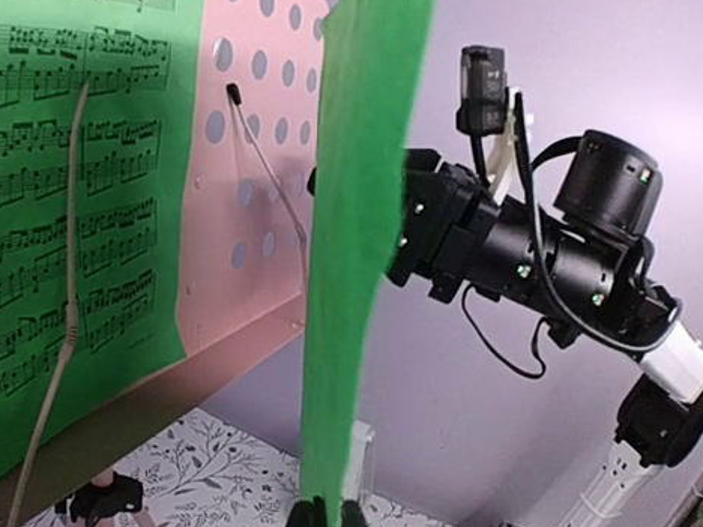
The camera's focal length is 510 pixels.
Estimate the distance that separates the perforated desk @ (262, 131) and point (538, 101). Reply in plain English. Estimated: 48.9 centimeters.
Camera-to-perforated desk @ (262, 131) range? Reply in plain English. About 33.5 centimeters.
Is point (45, 15) nearer to the camera than point (383, 389), or the other way round? Reply in plain English. It's point (45, 15).
What's the as-the-crow-flies distance from point (98, 298) to point (45, 15)? Reply in plain English. It comes to 12.8 centimeters.
How far back from the lens is point (625, 308)? Reply in plain English. It's about 31.7 centimeters away.
From this vantage point, how far off is point (98, 298)? Reply in plain English. Close to 21.9 centimeters.
What's the z-distance of point (538, 101) from the camera? Reply in plain English. 67.1 centimeters from the camera.
